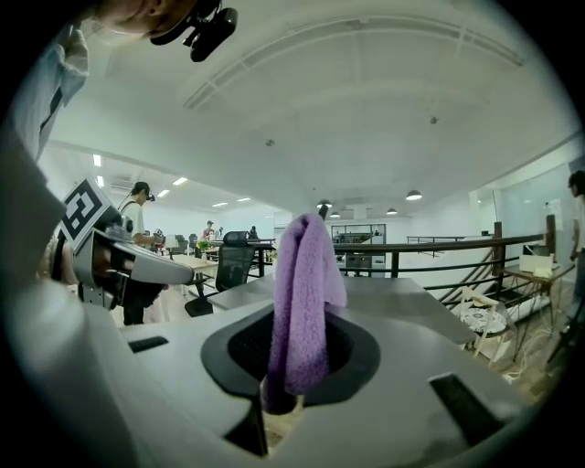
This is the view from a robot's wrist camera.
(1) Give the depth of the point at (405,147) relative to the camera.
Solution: That's 274.3 cm.
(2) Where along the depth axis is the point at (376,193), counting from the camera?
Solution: I'd estimate 516.6 cm.
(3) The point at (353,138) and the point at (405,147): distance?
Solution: Around 151.6 cm.
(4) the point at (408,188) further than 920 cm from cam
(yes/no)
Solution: no
